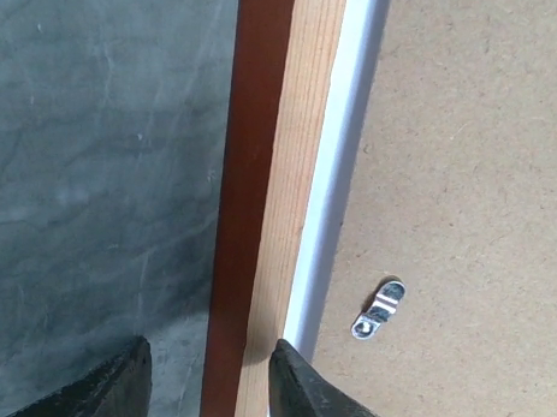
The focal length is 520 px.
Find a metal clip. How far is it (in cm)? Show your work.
Location: (381, 309)
Endpoints: (359, 339), (399, 282)
Apparent size = sqrt((399 - 359)^2 + (339 - 282)^2) = 70 px
Physical size: about 2.5 cm
Distance = focal length * physical size / apparent size = 520 * 2.5 / 70 = 18.6 cm
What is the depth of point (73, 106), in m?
0.107
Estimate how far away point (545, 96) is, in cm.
16.9
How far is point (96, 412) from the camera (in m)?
0.089
